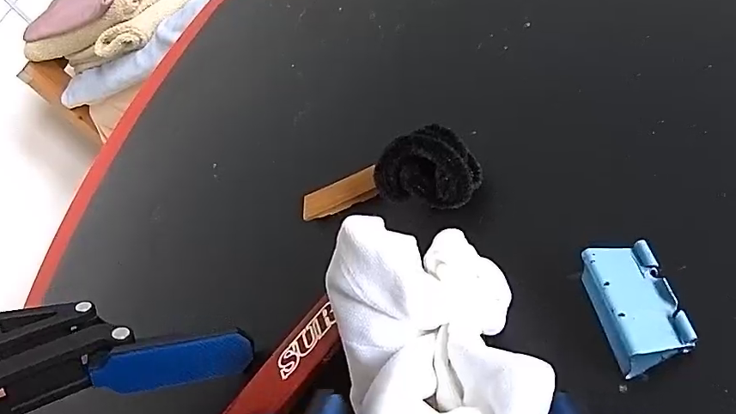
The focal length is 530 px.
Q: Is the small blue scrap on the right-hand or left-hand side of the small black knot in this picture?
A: right
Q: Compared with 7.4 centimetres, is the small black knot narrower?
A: Yes
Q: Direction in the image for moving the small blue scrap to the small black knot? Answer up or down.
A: up
